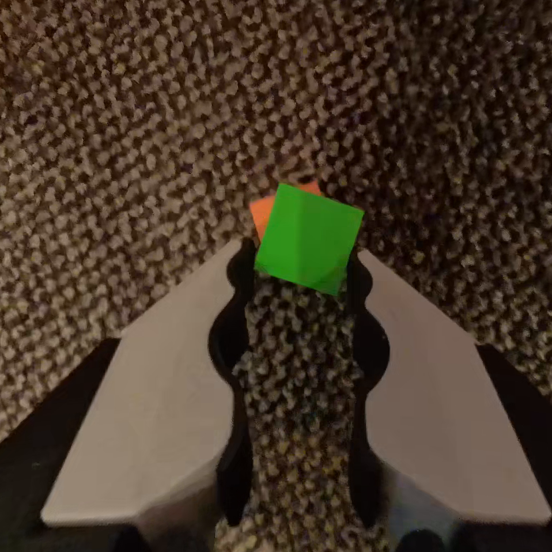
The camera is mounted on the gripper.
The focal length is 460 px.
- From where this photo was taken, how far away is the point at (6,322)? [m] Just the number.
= 0.195
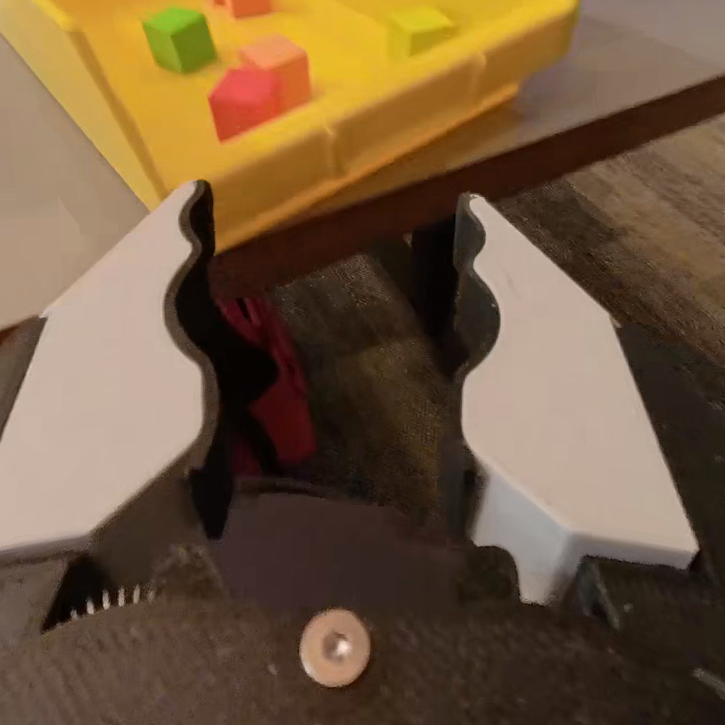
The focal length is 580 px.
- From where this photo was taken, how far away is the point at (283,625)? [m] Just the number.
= 0.057
